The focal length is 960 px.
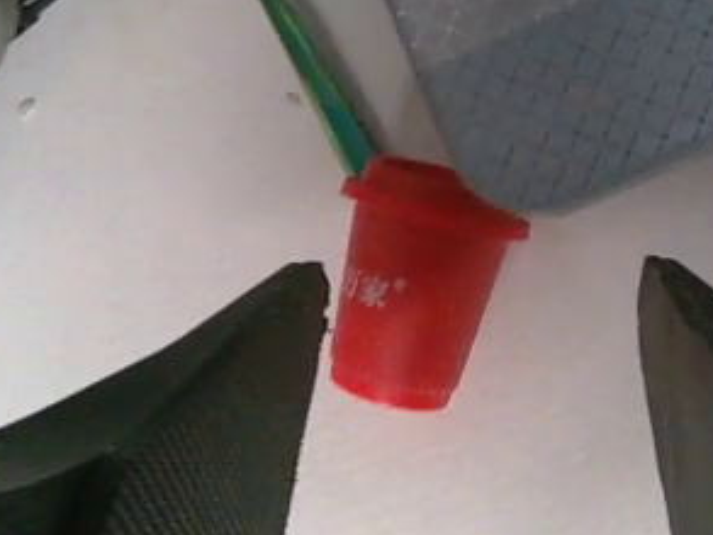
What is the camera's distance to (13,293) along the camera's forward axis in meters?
0.233

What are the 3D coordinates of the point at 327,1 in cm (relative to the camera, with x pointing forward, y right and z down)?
(20.7, -0.6, -5.8)

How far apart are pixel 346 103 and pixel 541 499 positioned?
9.1 centimetres

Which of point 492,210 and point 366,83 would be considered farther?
point 366,83

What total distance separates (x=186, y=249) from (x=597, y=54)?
0.361 ft

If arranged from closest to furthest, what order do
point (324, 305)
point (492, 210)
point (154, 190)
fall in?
point (492, 210) < point (324, 305) < point (154, 190)

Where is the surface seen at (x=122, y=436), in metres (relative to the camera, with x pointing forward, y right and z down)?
(0.087, -0.020, 0.014)

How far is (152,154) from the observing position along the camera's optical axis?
0.222 metres

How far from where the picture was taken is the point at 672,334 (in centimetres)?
12.1

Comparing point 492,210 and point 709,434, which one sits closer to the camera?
point 709,434

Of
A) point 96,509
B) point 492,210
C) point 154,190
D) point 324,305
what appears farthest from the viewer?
point 154,190

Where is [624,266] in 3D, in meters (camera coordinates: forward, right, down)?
(0.187, 0.053, 0.000)

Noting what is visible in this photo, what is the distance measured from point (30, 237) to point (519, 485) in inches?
4.92

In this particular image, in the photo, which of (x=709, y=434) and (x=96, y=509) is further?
(x=709, y=434)

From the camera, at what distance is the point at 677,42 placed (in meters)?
0.139

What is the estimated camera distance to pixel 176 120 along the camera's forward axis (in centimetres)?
22.0

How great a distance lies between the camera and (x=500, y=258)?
17.7 centimetres

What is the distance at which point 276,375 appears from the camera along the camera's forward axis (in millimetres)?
127

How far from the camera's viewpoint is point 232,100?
21.5 cm

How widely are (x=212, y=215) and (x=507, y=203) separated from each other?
0.088m

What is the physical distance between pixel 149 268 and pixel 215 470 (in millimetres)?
126

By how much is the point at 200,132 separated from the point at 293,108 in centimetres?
2.2

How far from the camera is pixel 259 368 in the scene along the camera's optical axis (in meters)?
0.119
